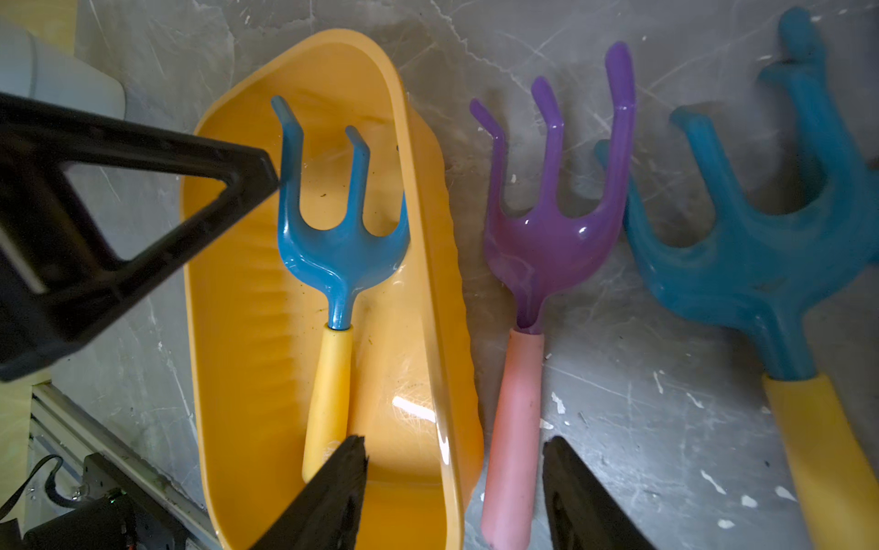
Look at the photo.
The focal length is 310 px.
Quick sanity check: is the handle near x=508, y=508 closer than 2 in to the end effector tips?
no
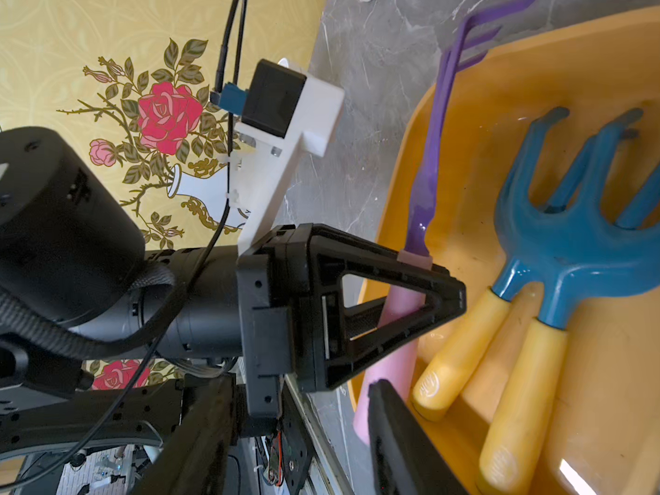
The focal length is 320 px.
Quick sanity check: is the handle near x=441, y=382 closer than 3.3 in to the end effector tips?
no
